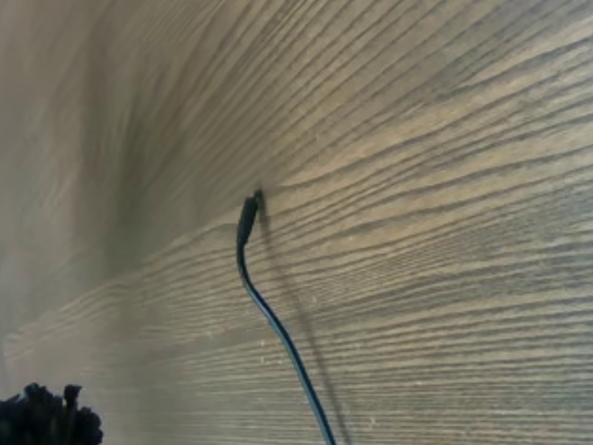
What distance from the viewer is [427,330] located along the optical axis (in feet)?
0.899

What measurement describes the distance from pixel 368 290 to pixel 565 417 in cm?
11.1

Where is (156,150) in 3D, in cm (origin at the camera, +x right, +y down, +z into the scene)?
(-10.3, -5.4, 47.7)

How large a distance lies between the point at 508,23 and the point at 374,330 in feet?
0.516

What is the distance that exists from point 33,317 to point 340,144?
0.627 meters

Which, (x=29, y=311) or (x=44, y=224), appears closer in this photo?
(x=44, y=224)

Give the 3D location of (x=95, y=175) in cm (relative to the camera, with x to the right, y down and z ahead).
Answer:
(-17.9, -4.3, 58.4)

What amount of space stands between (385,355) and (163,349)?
0.839 feet

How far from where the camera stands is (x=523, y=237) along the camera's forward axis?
8.95 inches

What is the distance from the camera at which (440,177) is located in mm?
257

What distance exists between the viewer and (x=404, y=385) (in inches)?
11.40

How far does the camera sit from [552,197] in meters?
0.215

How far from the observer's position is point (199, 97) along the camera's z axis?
41.5 cm

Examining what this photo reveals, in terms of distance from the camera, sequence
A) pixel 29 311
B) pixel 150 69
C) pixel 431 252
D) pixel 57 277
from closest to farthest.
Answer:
pixel 431 252 → pixel 150 69 → pixel 57 277 → pixel 29 311

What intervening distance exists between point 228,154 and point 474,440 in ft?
0.739

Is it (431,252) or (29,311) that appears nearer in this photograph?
(431,252)

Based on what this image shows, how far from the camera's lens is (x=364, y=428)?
1.039ft

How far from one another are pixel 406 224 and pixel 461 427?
92mm

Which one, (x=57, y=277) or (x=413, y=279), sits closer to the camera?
(x=413, y=279)

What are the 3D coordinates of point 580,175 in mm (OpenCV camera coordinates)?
(100, -17, 205)

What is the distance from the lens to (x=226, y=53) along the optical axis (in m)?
0.383

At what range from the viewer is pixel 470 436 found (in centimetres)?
26.0

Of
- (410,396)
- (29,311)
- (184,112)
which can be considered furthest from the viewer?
(29,311)
